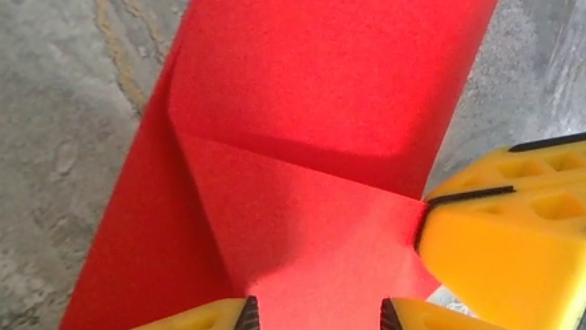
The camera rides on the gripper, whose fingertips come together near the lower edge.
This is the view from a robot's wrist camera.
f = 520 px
Question: pointing line of jaws within 2.3 cm of the sheet at column 332, row 36
Answer: no

Question: How far must the end effector move forward until its tips are level with the sheet at column 332, row 36 (cm)? Just the number.
Answer: 2.7

